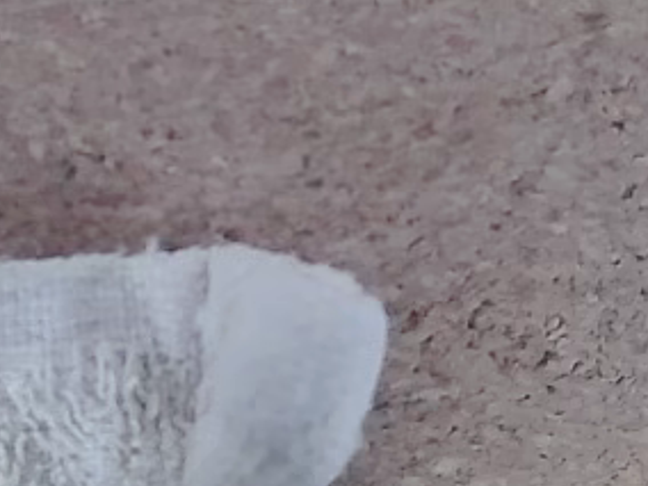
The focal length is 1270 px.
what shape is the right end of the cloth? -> rounded, like a blunt tab
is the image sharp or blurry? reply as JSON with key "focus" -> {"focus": "blurry"}
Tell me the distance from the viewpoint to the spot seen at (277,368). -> 0.098 m
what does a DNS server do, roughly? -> turns domain names into IP addresses
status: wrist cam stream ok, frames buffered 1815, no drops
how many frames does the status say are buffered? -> The status says 1815 frames are buffered.
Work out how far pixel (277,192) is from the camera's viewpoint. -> 0.098 m
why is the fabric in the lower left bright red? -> It isn't red, the fabric there is white or off-white.
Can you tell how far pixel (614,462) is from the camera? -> 0.106 m
